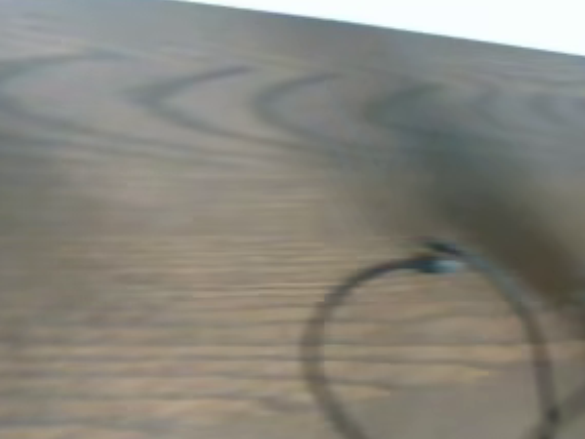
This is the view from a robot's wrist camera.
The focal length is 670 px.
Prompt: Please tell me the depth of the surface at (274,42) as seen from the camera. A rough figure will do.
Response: approx. 60 cm

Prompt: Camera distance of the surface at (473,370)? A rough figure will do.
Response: approx. 52 cm

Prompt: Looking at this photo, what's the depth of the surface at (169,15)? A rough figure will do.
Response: approx. 56 cm

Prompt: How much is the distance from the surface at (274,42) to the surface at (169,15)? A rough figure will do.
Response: approx. 9 cm

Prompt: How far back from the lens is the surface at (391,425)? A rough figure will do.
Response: approx. 47 cm

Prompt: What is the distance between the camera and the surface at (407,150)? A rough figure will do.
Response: approx. 60 cm

